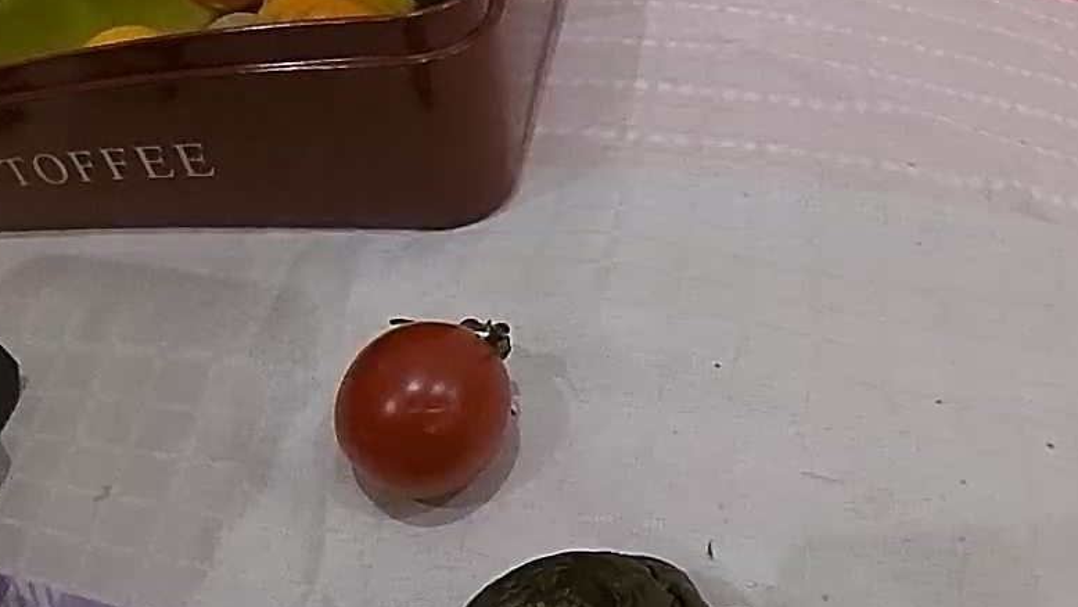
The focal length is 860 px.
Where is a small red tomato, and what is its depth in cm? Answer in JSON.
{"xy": [420, 416], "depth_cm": 12.2}
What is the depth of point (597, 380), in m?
0.150
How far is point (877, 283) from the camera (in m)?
0.161
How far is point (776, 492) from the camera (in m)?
0.137
